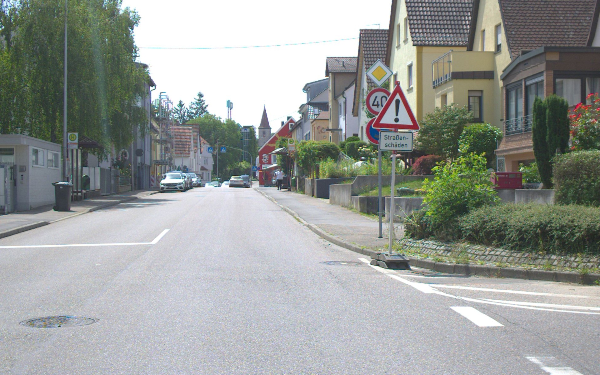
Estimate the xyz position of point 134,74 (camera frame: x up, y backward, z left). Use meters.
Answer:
(5.32, -52.35, 7.98)

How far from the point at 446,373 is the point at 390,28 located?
231 ft

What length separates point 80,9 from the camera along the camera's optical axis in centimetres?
4801

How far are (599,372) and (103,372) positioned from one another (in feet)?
12.0

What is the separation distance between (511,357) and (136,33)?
52539 millimetres

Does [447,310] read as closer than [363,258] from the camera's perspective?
Yes

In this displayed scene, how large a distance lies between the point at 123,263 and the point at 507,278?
6163mm

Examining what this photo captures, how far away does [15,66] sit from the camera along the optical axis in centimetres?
4884

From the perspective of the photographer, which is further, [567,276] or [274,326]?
[567,276]

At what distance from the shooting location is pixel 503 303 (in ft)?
40.0

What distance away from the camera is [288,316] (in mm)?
10958

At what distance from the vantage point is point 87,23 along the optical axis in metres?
49.8

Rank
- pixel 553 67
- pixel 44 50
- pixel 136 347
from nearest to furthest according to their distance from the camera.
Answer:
pixel 136 347, pixel 553 67, pixel 44 50

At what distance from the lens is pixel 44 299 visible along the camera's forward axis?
40.6 ft

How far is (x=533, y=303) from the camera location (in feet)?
39.8

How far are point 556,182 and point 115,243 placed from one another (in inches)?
377

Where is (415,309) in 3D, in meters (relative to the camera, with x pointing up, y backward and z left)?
(-1.35, -11.58, -1.27)

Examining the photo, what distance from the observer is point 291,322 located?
10598 millimetres

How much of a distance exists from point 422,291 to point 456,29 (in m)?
46.1

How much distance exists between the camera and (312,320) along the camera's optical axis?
10699 mm

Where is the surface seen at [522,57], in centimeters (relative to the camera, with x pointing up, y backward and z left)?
(488, -4162, -874)

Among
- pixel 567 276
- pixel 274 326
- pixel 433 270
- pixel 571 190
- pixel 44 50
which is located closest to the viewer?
pixel 274 326

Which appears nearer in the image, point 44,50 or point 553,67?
point 553,67
